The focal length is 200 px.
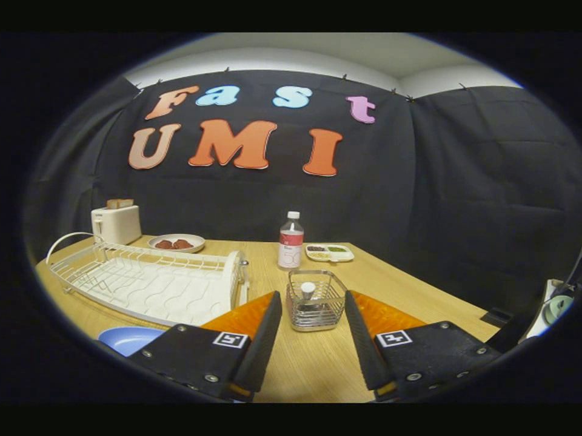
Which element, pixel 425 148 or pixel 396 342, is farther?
pixel 425 148

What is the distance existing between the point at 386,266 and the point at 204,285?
55.0 cm

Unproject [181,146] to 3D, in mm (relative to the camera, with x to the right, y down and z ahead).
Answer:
(-484, -363, 723)

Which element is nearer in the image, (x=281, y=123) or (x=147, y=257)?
(x=147, y=257)

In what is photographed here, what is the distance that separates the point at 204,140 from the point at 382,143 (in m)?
0.83

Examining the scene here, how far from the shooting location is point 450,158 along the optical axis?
0.66 m

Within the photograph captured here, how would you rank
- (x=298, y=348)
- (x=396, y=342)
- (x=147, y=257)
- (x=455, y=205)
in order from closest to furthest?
(x=396, y=342) → (x=298, y=348) → (x=147, y=257) → (x=455, y=205)

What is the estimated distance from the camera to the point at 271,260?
23.76 inches

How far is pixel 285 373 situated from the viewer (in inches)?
6.92

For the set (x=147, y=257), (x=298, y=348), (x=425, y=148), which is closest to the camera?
(x=298, y=348)

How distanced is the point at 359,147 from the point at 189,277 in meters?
0.88

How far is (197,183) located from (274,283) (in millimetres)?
585

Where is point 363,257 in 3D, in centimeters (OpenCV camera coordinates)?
(26.6, 16.7, 68.5)

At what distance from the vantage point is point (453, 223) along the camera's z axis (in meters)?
0.66

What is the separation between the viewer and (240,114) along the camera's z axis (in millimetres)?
739

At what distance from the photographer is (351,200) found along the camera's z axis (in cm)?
85.8

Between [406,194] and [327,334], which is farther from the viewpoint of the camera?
[406,194]

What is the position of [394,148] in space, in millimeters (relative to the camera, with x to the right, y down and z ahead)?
(518, -413, 852)

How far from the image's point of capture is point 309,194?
2.718 ft

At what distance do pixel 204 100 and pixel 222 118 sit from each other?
0.561 feet

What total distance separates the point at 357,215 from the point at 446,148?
59.6 centimetres

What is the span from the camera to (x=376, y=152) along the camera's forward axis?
2.767 ft

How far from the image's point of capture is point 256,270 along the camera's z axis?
51.7 centimetres
